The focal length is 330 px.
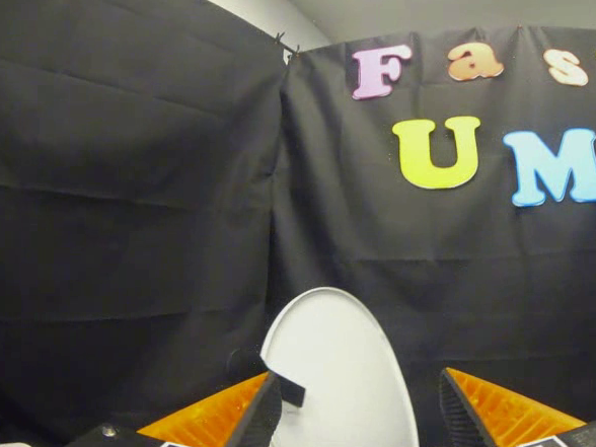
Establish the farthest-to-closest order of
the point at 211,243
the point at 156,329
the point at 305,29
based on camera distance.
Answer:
the point at 305,29
the point at 211,243
the point at 156,329

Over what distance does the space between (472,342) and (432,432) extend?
0.449m

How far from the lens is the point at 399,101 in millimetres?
1154

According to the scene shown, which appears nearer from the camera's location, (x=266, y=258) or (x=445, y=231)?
(x=445, y=231)

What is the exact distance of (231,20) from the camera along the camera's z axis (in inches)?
46.16

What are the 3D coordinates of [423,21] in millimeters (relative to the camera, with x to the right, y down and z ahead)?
(829, -1740, 1902)

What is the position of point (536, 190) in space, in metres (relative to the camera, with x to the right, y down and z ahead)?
(0.768, -0.137, 0.877)

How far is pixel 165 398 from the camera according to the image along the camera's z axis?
2.729ft

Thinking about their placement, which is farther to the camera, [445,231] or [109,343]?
[445,231]

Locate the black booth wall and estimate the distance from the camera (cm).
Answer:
[102, 193], 79.4 cm

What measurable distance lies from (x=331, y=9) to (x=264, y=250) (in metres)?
2.122

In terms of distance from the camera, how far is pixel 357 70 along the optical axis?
125.4 cm

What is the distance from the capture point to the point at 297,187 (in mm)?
1274

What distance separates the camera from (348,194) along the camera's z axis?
119.0cm

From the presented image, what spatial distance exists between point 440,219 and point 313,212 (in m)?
0.455

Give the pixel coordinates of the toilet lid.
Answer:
[338,395]

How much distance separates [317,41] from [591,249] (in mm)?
2271

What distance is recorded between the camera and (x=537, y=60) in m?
0.909

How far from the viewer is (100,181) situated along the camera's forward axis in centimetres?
79.0
